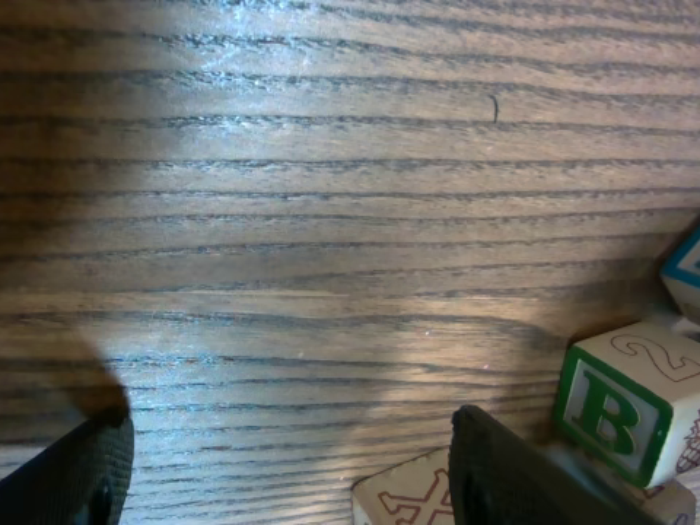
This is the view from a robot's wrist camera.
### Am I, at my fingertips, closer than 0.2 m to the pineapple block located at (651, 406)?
Yes.

